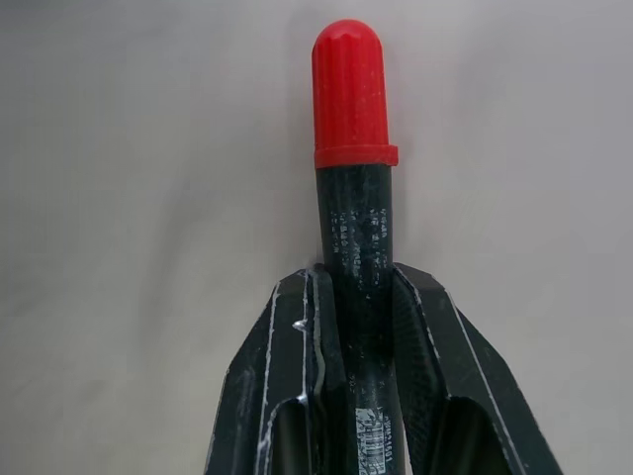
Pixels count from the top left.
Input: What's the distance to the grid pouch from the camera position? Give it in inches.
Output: I'd need a view that shows the grid pouch, and this one doesn't.
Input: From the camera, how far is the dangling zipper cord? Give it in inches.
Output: I don't see the dangling zipper cord anywhere in the frame.
